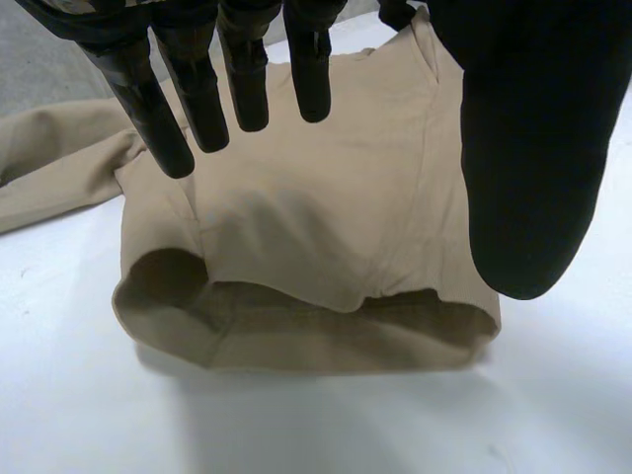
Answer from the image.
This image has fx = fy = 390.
(1) What's the camera's distance to the spot at (49, 87)? A rough figure will do.
Solution: 634 mm
(2) Could you estimate how far the spot at (44, 97) is from the camera? A rough figure will do.
Solution: 636 mm
